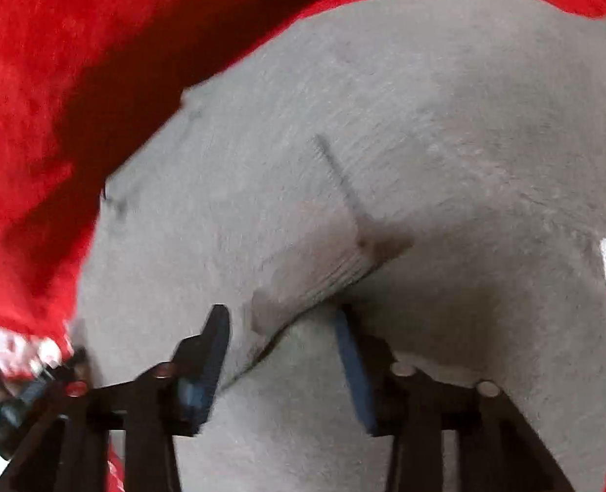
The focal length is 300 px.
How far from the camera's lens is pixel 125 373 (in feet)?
0.72

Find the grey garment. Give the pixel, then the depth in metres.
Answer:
(387, 123), 0.131 metres

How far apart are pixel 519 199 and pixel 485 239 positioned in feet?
0.08

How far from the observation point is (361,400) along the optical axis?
0.08m

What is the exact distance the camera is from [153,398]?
2.59 inches

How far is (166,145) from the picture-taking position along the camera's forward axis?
21.0 centimetres

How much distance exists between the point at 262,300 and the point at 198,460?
14.1cm

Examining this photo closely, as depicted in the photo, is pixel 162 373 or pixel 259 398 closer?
pixel 162 373

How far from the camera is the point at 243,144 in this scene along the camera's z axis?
0.563ft

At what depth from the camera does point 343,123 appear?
0.462 ft

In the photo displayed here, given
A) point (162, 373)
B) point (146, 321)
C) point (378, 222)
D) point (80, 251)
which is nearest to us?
point (162, 373)

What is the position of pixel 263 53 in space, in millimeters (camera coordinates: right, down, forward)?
(-24, -128, 171)

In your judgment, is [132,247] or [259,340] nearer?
[259,340]

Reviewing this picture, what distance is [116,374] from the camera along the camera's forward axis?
0.23 m

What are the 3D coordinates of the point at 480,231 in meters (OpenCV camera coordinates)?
(0.073, -0.005, 0.109)

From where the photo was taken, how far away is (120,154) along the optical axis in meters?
0.22

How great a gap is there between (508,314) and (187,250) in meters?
0.18
